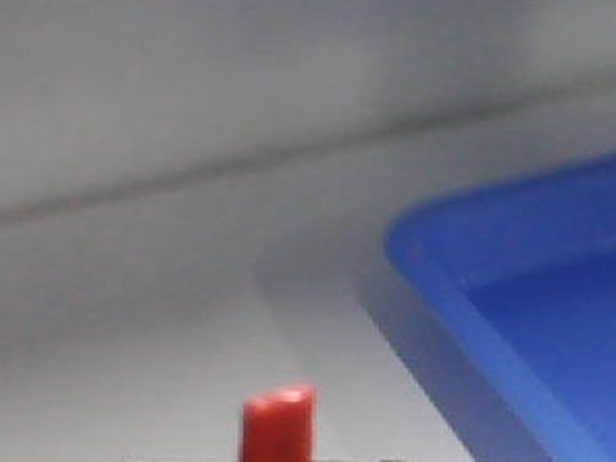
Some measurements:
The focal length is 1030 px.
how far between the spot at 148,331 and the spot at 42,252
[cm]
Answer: roughly 10.0 centimetres
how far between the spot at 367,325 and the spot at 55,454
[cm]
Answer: roughly 12.5 centimetres
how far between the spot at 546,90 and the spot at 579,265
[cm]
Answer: roughly 19.1 centimetres
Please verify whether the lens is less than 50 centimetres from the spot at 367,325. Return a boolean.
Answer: true
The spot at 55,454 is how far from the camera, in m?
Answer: roughly 0.347 metres
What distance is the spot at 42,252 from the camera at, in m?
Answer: roughly 0.480 metres
